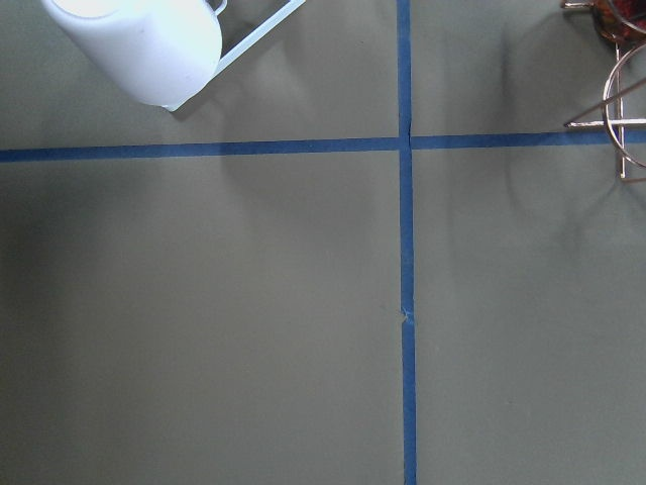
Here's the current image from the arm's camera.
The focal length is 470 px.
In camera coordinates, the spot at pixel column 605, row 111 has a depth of 30.0cm.
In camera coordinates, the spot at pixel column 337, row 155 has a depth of 36.4cm.
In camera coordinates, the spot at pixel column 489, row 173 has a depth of 35.9cm.
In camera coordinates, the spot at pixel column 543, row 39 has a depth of 35.3cm.
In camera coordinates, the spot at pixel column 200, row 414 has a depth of 37.7cm.
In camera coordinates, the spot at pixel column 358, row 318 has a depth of 36.8cm.
